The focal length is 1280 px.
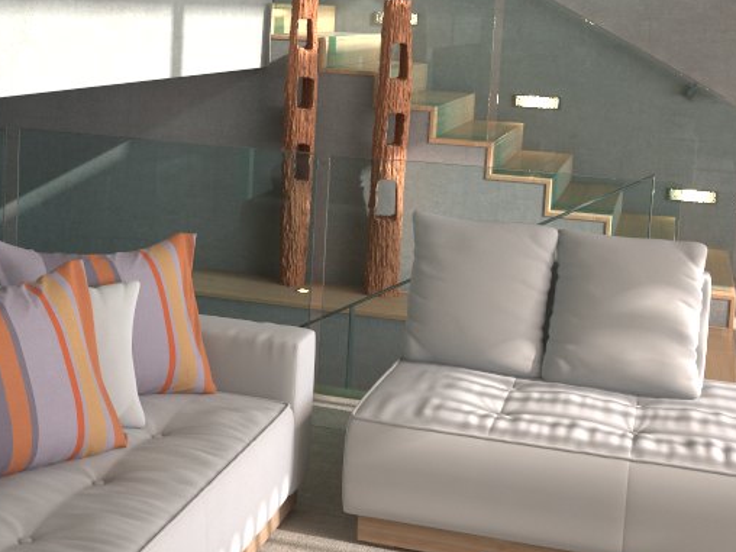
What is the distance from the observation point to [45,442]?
3.08m

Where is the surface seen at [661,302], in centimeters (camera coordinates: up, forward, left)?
(-8, 415, -92)

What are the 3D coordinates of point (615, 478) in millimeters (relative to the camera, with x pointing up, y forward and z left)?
(-540, 3593, -660)

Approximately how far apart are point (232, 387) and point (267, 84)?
11.8 ft

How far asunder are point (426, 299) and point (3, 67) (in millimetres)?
1639

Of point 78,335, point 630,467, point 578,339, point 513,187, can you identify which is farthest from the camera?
point 513,187

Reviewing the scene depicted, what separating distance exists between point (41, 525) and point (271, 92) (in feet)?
15.1

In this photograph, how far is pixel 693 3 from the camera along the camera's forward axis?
7906mm

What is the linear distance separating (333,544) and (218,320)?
747 millimetres

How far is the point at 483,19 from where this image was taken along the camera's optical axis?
6901mm

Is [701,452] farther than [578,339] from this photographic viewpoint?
No

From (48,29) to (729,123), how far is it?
3722mm

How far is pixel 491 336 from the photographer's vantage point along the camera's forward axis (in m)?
4.25

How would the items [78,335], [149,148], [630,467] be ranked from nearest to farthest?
[78,335]
[630,467]
[149,148]

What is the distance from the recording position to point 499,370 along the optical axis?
14.1 ft

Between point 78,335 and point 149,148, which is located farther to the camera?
point 149,148

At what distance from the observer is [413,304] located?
433cm

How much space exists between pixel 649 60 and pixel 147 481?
4.45 m

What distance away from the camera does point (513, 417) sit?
151 inches

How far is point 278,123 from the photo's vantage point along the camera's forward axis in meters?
7.19

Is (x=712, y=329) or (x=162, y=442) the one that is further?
(x=712, y=329)

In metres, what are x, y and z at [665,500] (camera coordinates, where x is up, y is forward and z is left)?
(-0.59, 3.57, -0.79)

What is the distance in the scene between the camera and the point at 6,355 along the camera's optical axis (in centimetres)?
301
